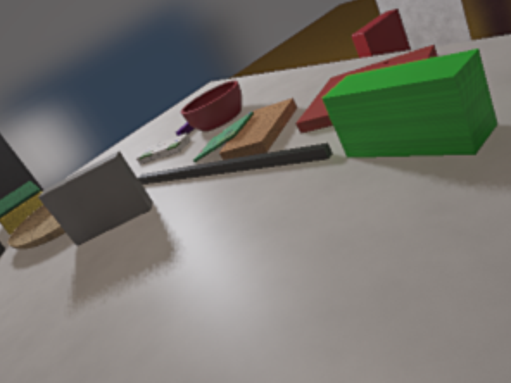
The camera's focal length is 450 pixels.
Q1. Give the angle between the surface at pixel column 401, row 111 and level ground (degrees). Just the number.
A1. 90

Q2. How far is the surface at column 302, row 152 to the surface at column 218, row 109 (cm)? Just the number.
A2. 22.9

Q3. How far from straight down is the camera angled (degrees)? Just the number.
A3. 66

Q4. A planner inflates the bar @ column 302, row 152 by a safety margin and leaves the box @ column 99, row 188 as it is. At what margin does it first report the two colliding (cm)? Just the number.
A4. 4.0

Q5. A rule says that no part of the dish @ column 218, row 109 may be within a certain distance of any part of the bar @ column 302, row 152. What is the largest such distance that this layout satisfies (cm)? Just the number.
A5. 10.2

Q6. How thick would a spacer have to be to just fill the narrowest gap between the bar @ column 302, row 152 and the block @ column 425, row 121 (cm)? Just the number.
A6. 1.7

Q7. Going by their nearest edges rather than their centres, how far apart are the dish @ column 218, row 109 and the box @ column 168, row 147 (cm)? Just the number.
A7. 1.3

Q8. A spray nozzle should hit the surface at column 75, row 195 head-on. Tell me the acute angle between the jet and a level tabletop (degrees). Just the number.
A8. 0

